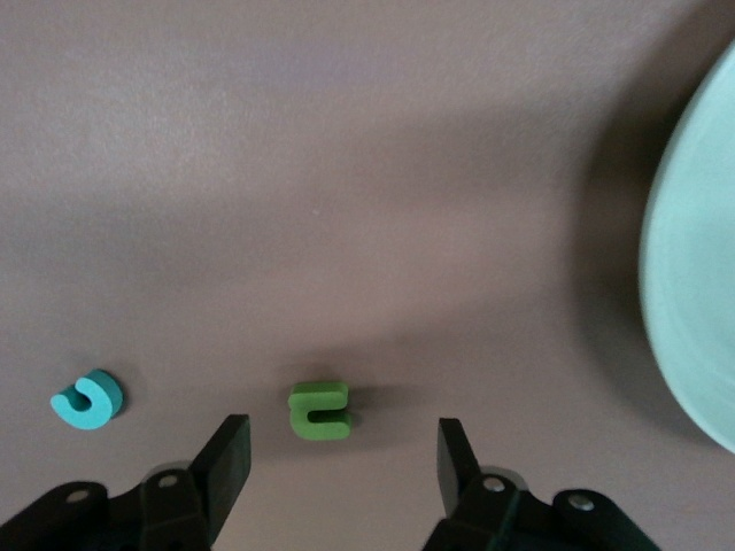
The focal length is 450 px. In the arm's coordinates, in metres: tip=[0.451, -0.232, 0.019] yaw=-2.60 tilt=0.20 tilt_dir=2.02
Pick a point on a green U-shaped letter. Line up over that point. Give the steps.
Green U-shaped letter: at (318, 411)
Where the gripper would land: (346, 420)
Gap right in the image ~ -0.012 m
Gap up in the image ~ 0.001 m
Image right, in the arm's axes = (cos(yaw), sin(yaw)) = (cos(-2.60), sin(-2.60)) = (-0.857, -0.516)
Image up, in the arm's axes = (-sin(yaw), cos(yaw)) = (0.516, -0.857)
Move = gap right * image right + gap up * image up = -0.012 * (-0.857, -0.516) + 0.001 * (0.516, -0.857) = (0.011, 0.005) m
Goal = tip + move = (0.451, -0.232) + (0.011, 0.005) = (0.462, -0.227) m
Length of the move = sqrt(0.011**2 + 0.005**2) = 0.012 m
Already lined up (within 0.02 m)? 0.012 < 0.02, so yes
